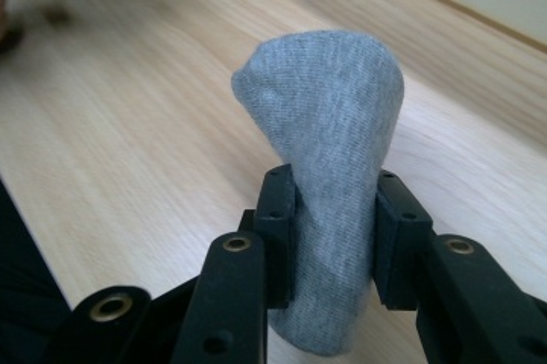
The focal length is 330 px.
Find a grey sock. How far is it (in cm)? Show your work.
Position in the image: (319, 79)
Endpoints: (309, 32), (355, 322)
Size in the image = sqrt((355 - 309)**2 + (322 - 32)**2) = 294 px
Real size ~ 7.5 cm
Distance = focal length * real size / size in the image = 330 * 7.5 / 294 = 8.4 cm
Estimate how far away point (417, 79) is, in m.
0.150
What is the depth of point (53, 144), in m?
0.179
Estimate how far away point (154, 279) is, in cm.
13.9
